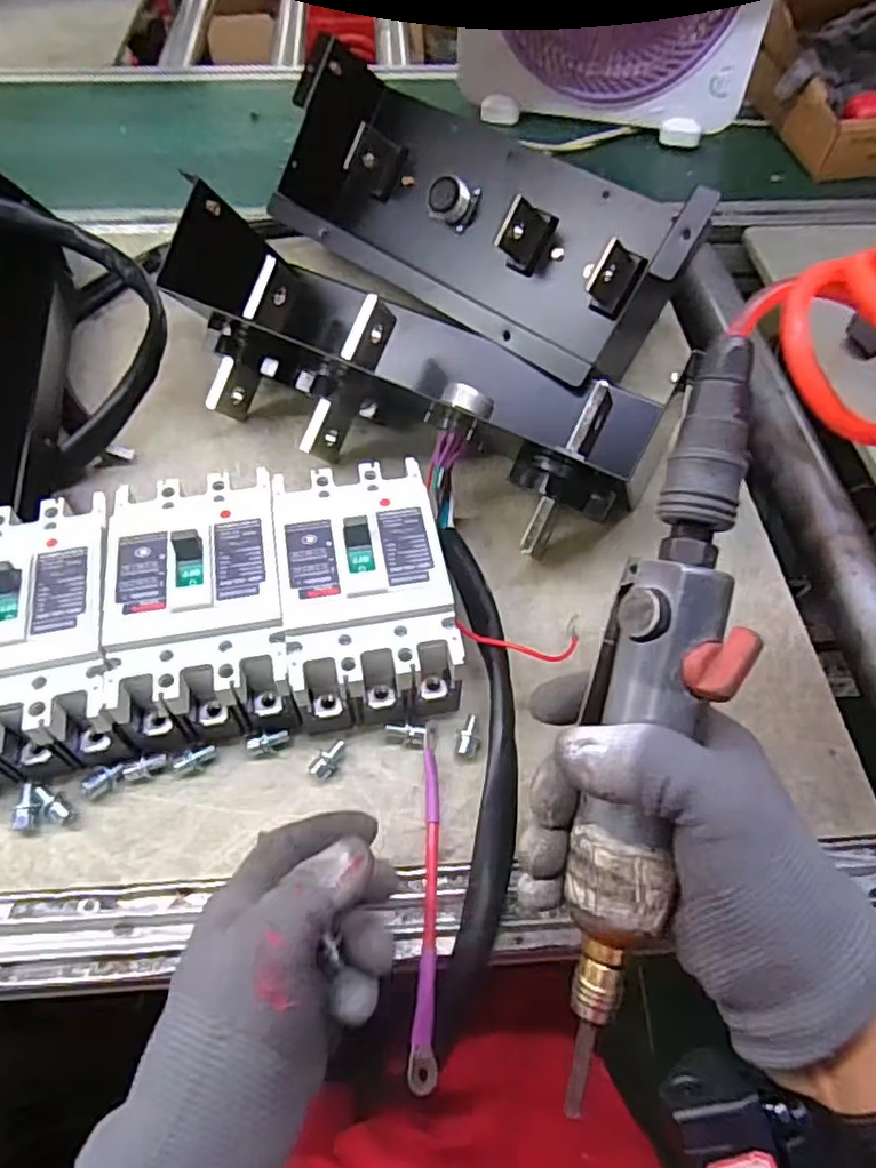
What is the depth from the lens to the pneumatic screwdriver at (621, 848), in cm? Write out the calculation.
Edges: (738, 339), (572, 1117)
True size across the line of sight ≈ 29.4 cm
Size in pixels = √((738 − 572)² + (1117 − 339)²) = 796 px
Focal length ≈ 710 px
Distance = focal length × true size / size in pixels = 710 × 29.4 / 796 = 26.2 cm
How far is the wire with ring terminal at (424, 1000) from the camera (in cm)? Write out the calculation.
Edges: (424, 732), (422, 1097)
True size across the line of sight ≈ 19.0 cm
Size in pixels = √((424 − 422)² + (1097 − 732)²) = 365 px
Distance = focal length × true size / size in pixels = 710 × 19.0 / 365 = 37.0 cm
